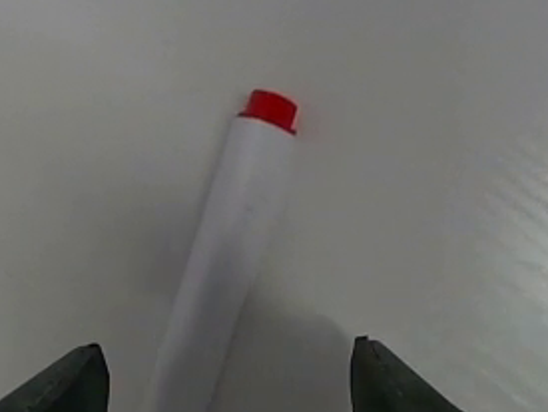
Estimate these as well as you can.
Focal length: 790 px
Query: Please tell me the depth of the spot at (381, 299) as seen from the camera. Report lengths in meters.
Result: Roughly 0.160 meters
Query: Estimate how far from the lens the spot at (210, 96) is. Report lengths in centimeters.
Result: Roughly 16.8 centimeters
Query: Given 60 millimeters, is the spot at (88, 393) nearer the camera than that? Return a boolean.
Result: False
